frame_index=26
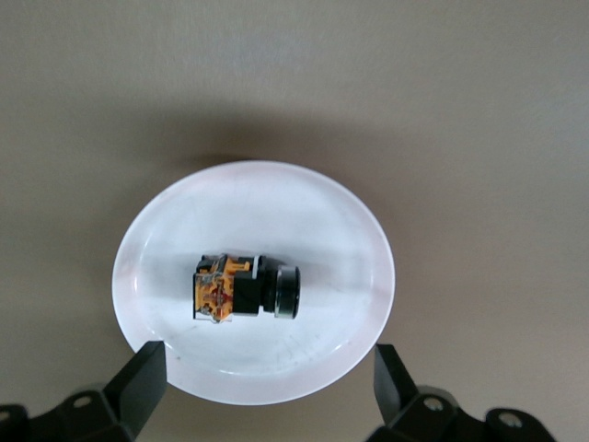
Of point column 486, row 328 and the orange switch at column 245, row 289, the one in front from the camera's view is the orange switch at column 245, row 289.
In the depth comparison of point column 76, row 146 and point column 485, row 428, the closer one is point column 485, row 428.
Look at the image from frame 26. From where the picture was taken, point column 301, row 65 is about 20.8 centimetres away.
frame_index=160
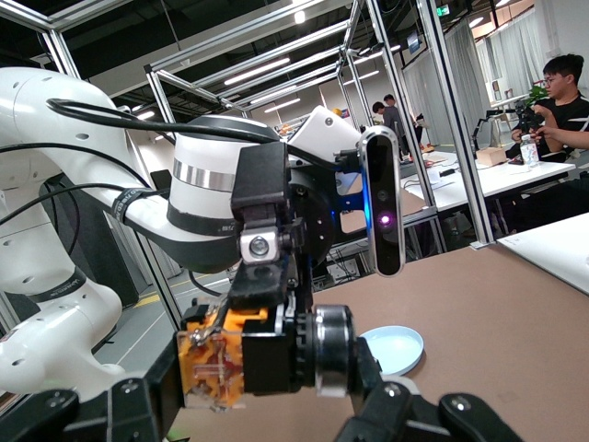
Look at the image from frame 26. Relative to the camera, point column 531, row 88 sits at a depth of 22.9 centimetres.
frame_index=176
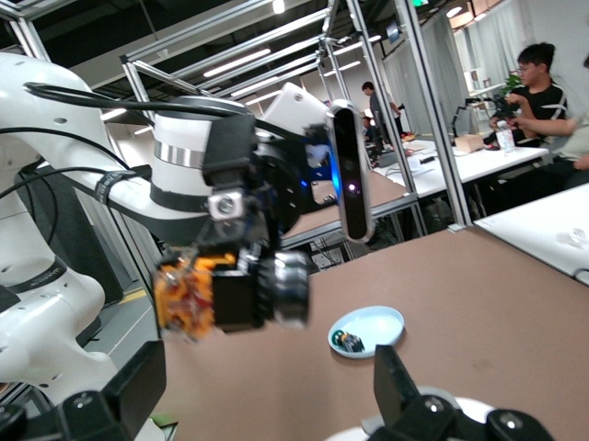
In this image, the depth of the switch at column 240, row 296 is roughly 17.4 centimetres.
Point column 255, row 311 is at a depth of 17.5 centimetres.
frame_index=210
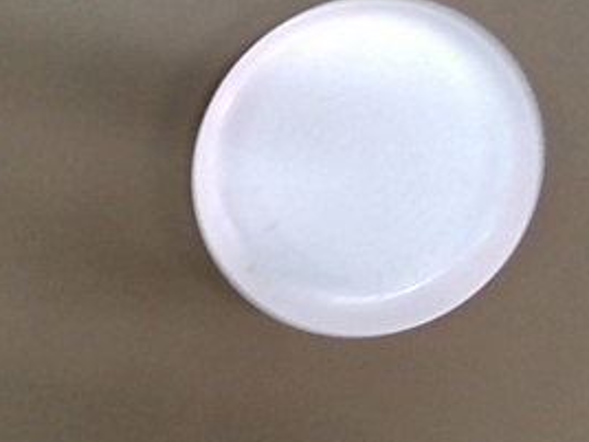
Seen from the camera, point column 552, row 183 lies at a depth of 48.5 centimetres.
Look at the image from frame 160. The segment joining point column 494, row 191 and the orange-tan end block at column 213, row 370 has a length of 216.9 centimetres.
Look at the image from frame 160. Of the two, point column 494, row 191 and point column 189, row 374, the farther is point column 494, row 191.
